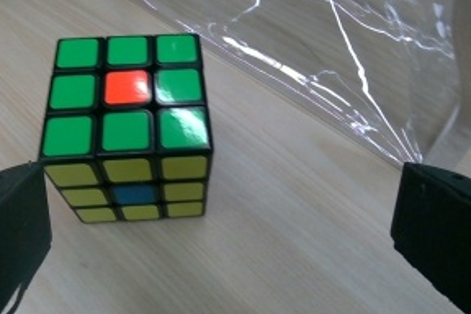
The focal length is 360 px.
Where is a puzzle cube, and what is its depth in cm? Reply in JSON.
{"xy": [125, 128], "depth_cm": 11.7}
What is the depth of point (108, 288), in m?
0.144
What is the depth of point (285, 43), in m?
0.220
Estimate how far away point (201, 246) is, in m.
0.153
